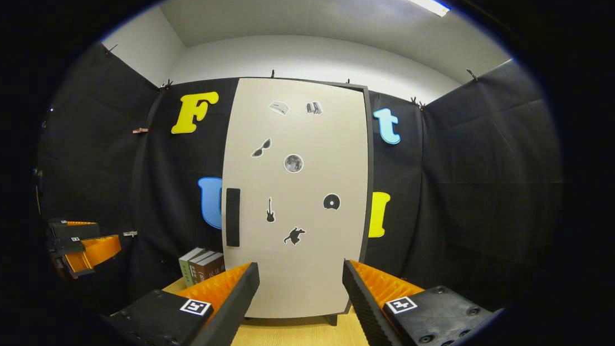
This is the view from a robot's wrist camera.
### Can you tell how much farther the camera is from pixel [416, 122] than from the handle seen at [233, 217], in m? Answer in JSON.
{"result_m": 0.727}

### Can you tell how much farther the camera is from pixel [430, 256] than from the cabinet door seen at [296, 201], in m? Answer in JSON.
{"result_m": 0.401}

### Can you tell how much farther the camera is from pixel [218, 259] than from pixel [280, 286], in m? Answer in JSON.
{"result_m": 0.193}

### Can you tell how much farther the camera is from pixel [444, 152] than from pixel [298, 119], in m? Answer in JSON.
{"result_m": 0.438}

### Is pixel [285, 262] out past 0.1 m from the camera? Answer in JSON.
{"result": true}

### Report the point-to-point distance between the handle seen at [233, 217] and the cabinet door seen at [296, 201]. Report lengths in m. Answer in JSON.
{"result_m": 0.145}

